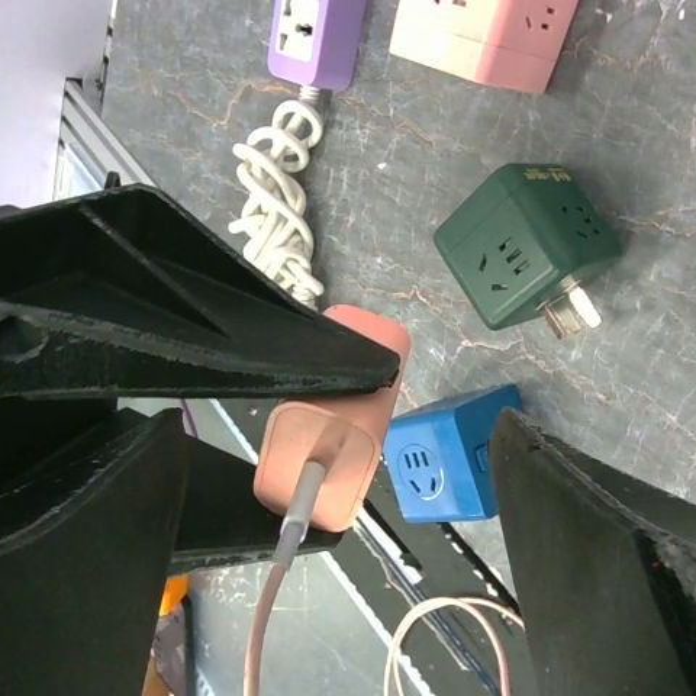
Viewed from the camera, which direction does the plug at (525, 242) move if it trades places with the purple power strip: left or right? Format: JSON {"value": "left"}
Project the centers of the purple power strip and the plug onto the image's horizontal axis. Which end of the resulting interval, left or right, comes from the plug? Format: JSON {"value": "right"}
